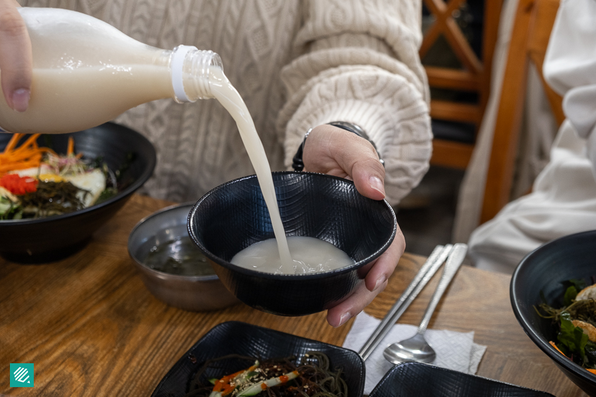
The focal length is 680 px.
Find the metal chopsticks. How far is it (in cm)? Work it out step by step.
Location: (406, 298)
Opposite edges: (361, 356), (448, 244)
Size in pixels = sqrt((448 - 361)^2 + (356 - 244)^2) = 142 px
True size ≈ 10.9 cm
Distance = focal length * true size / size in pixels = 680 * 10.9 / 142 = 52.2 cm
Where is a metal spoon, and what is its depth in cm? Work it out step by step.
Location: (418, 339)
Opposite edges: (402, 362), (465, 244)
Size in pixels = sqrt((465 - 402)^2 + (362 - 244)^2) = 134 px
True size ≈ 9.3 cm
Distance = focal length * true size / size in pixels = 680 * 9.3 / 134 = 47.2 cm
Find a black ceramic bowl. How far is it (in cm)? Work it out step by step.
Location: (299, 217)
Opposite edges: (192, 237), (395, 235)
Size in pixels = sqrt((395 - 192)^2 + (237 - 235)^2) = 203 px
True size ≈ 12.9 cm
Distance = focal length * true size / size in pixels = 680 * 12.9 / 203 = 43.2 cm
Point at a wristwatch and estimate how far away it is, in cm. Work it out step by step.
Location: (335, 124)
Opposite edges: (294, 155), (365, 133)
Size in pixels = sqrt((365 - 294)^2 + (155 - 133)^2) = 74 px
True size ≈ 6.0 cm
Distance = focal length * true size / size in pixels = 680 * 6.0 / 74 = 55.1 cm
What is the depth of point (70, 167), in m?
0.607
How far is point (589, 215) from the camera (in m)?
0.659
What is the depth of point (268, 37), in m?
0.669
